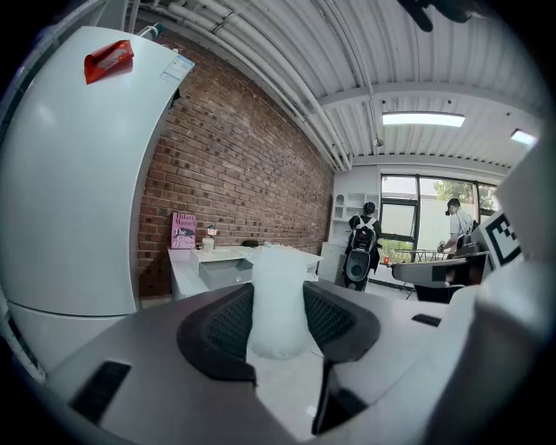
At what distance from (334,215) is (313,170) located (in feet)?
3.883

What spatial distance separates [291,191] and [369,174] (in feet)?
7.835

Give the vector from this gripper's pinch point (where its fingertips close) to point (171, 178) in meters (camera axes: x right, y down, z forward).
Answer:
(-0.718, -0.337, 0.612)

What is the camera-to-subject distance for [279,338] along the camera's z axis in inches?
2.93

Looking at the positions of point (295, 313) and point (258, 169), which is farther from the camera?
point (258, 169)

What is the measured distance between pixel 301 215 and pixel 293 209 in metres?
0.251

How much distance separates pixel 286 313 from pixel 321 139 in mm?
2637

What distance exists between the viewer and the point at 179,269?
48.5 cm

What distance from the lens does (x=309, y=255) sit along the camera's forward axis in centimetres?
127.7

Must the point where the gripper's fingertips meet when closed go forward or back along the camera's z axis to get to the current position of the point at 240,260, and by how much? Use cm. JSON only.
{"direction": "forward", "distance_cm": 54.9}

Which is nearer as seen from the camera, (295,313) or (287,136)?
(295,313)

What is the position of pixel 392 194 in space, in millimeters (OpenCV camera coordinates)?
(2782, -637, 2536)

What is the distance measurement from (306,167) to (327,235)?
1769mm

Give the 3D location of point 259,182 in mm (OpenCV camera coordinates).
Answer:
(-185, -403, 1332)

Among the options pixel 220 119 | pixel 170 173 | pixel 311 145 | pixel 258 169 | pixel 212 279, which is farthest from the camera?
pixel 311 145

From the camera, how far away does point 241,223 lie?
122.1 cm

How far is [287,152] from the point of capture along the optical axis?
1.652m

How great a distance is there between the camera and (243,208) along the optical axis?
121.8cm

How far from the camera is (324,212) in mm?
2869

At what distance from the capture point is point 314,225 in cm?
251.3

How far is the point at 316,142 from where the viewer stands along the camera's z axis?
2.171 meters

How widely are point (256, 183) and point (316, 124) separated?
1.342 meters

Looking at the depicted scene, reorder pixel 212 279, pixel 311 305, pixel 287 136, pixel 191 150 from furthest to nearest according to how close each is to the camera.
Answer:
pixel 287 136
pixel 191 150
pixel 212 279
pixel 311 305

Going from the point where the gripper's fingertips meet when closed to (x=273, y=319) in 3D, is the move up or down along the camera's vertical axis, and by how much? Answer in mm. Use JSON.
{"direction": "down", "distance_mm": 18}

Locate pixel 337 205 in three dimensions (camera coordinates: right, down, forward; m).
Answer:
(1.381, -0.344, 2.826)

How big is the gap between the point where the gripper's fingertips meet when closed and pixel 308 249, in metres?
2.430
